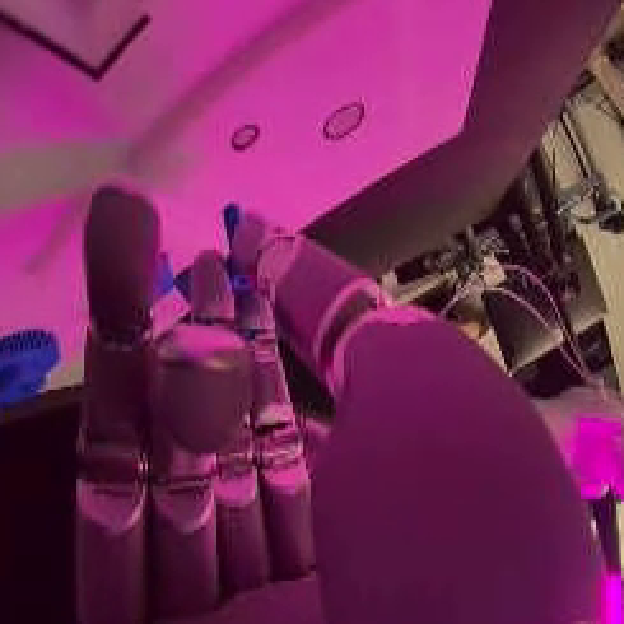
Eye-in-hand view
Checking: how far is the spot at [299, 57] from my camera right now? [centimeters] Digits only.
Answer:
11.5
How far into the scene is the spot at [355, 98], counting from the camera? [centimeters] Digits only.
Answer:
15.3
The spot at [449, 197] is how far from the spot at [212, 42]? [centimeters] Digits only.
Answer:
36.5
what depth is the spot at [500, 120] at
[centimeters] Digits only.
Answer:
25.1
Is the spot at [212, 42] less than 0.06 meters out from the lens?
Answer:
no
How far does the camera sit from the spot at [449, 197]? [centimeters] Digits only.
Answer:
39.8
